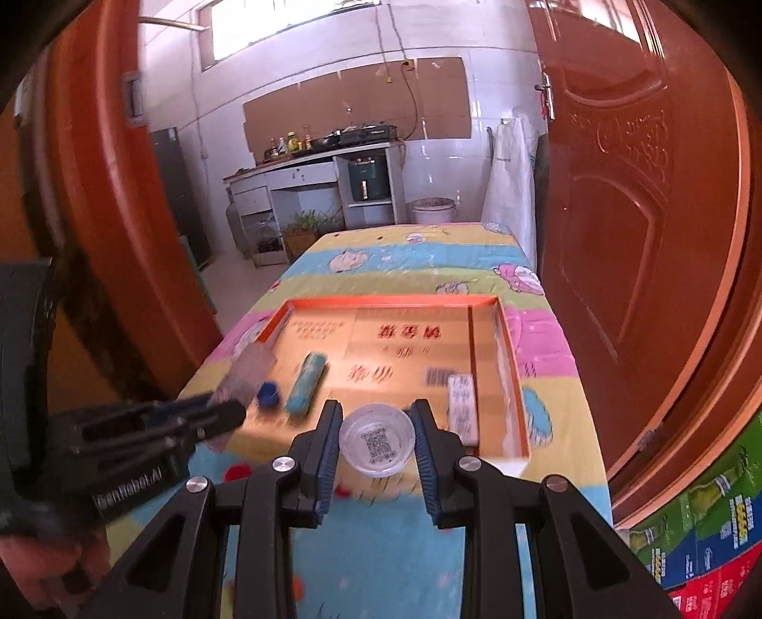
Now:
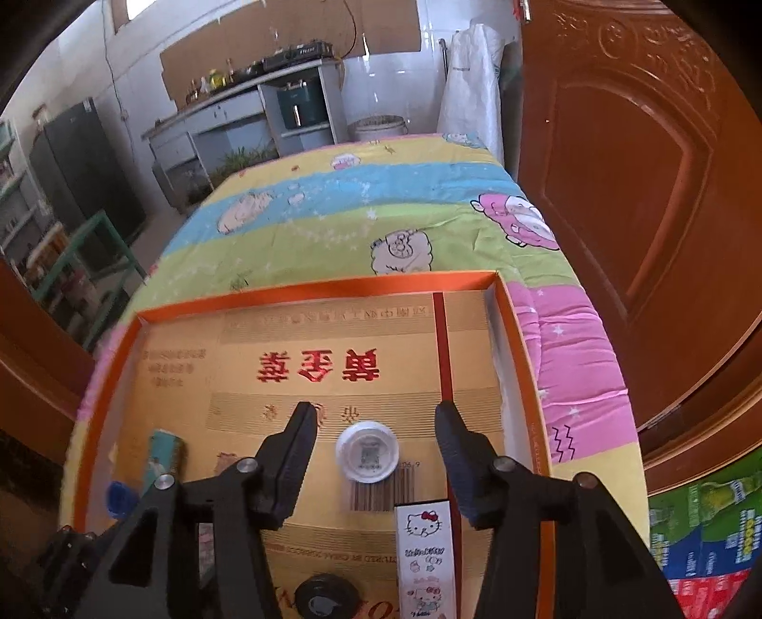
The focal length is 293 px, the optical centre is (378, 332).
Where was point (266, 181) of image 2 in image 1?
[359, 244]
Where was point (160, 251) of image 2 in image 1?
[225, 287]
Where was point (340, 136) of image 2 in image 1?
[400, 213]
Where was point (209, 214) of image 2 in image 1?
[317, 258]
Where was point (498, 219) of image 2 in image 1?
[508, 279]
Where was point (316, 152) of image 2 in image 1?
[393, 228]
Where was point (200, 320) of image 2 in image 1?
[339, 309]
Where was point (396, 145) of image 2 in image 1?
[450, 230]
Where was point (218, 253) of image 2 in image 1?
[335, 281]
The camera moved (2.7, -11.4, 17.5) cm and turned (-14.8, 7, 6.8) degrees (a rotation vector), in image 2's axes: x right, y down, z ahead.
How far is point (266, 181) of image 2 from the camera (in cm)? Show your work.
In image 1: (359, 244)
Lens distortion: too large to triangulate
Depth ~ 39.8 cm
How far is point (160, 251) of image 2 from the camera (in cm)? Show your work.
In image 1: (225, 287)
Lens distortion: too large to triangulate
Depth ~ 148.5 cm
